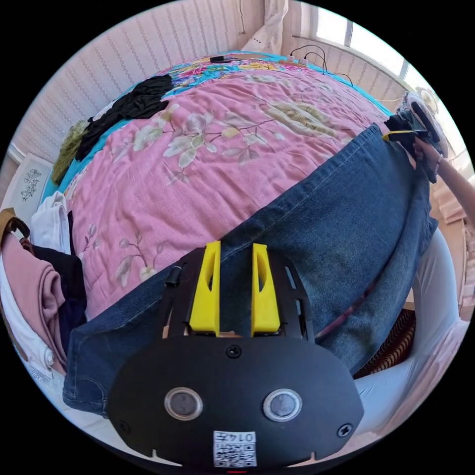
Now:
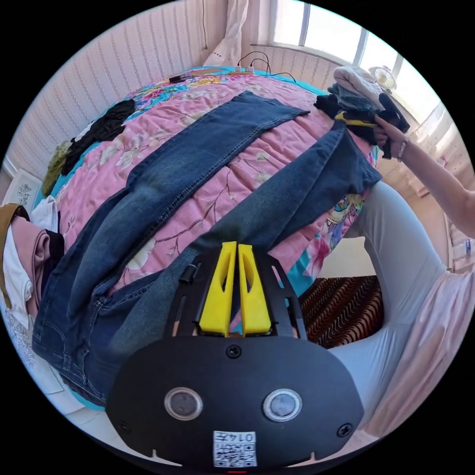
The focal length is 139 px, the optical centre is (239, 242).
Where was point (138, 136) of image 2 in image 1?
[197, 117]
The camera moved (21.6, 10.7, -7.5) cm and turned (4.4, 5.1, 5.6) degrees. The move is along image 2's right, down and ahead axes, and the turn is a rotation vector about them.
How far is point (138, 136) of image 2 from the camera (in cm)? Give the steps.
Match in image 1: (197, 117)
Lens distortion: too large to triangulate
Estimated depth ≈ 34.9 cm
